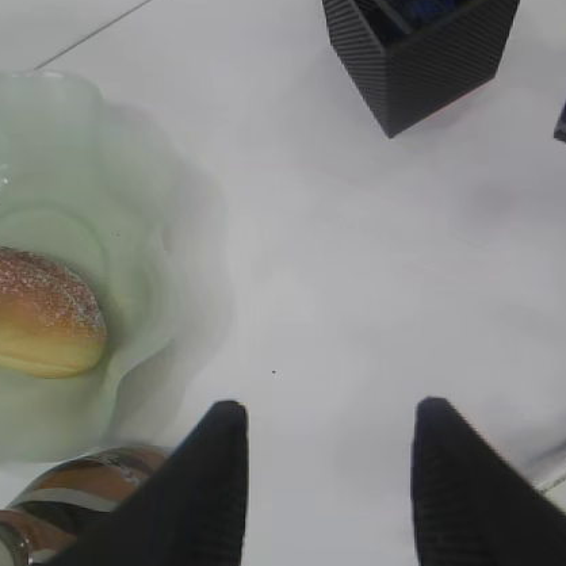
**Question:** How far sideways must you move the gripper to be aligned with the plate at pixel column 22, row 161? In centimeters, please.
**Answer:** 17.7 centimeters left.

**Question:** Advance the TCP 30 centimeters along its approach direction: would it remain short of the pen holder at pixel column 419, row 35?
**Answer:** Nope.

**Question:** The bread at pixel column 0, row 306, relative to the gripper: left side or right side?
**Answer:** I'd say left.

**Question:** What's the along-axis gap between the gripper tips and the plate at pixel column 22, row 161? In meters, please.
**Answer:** Around 0.289 meters forward.

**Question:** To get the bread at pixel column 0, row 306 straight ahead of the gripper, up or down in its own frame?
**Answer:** Move down.

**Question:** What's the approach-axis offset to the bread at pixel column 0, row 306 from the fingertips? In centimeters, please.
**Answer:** 20.1 centimeters more.

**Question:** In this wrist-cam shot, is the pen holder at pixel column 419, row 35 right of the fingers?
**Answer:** Yep.

